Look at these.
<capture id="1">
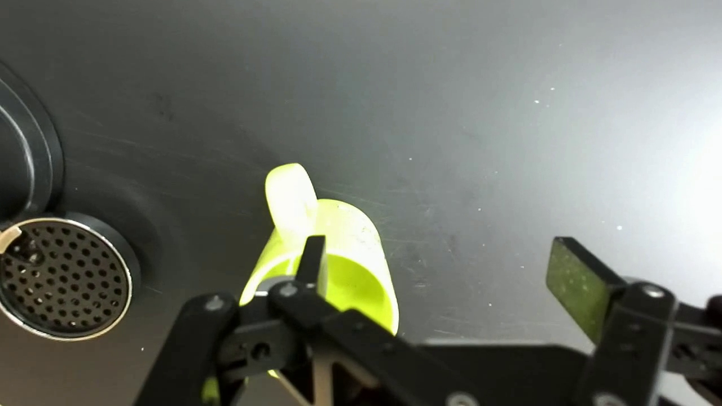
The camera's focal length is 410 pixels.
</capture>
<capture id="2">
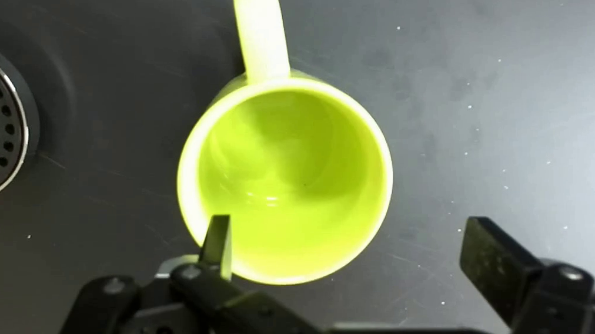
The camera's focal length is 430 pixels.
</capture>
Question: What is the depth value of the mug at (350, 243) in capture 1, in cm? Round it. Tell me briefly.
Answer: It's 23 centimetres away.

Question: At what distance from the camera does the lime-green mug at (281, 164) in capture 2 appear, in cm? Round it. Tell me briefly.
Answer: Somewhere near 26 centimetres.

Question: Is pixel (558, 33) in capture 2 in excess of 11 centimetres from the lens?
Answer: yes

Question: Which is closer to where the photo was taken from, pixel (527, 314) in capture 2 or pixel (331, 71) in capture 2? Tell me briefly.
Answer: Should be pixel (527, 314) in capture 2.

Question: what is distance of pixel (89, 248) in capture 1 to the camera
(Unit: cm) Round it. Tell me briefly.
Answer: It's roughly 27 centimetres from the lens.

